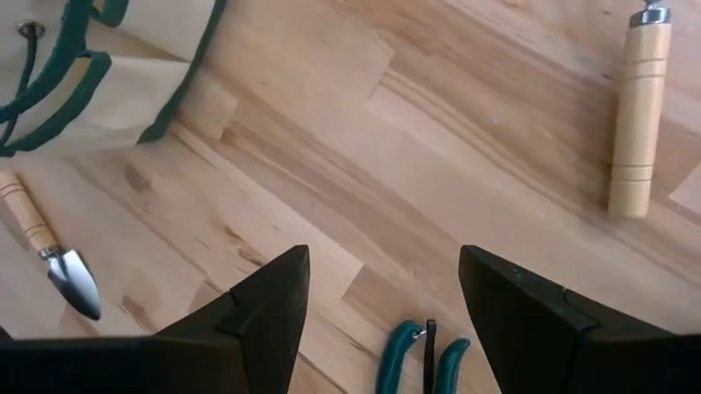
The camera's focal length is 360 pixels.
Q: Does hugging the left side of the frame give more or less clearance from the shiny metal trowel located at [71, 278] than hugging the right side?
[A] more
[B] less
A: [B]
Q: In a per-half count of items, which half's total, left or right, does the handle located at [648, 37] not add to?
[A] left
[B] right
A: [A]
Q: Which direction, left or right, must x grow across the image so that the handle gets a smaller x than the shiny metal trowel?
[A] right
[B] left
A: [B]
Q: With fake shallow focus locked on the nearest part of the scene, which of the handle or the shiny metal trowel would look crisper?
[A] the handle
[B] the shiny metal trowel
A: [A]
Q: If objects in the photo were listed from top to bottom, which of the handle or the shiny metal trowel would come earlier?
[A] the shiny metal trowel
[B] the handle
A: [B]
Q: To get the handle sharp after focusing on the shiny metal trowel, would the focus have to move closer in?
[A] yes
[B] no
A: [A]
